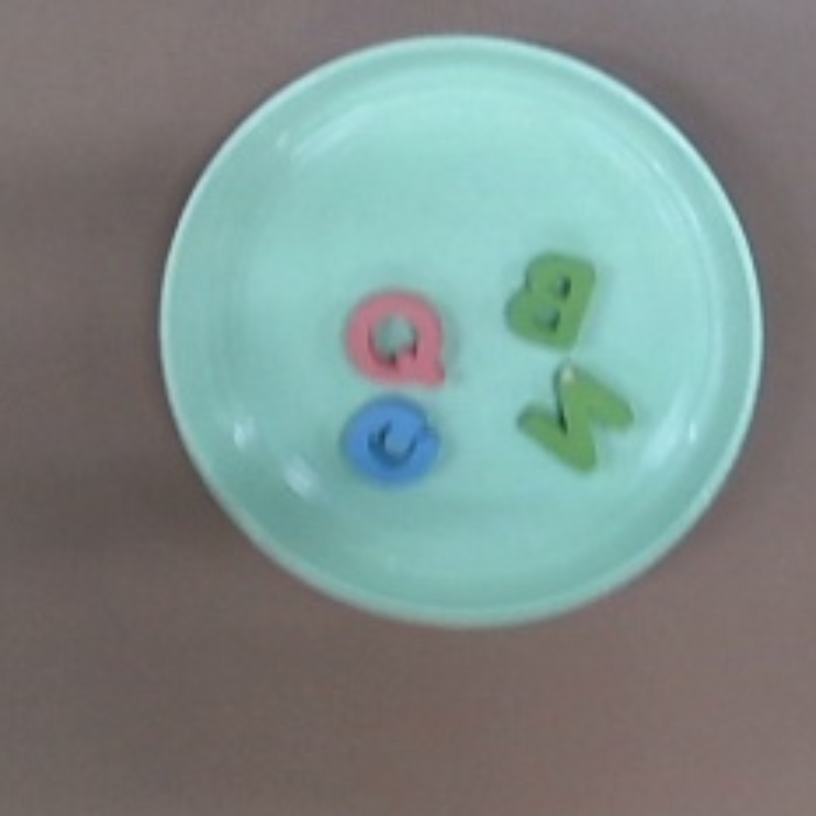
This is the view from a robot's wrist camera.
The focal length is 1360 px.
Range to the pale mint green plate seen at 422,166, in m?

0.450 m.

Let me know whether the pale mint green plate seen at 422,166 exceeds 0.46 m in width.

No.

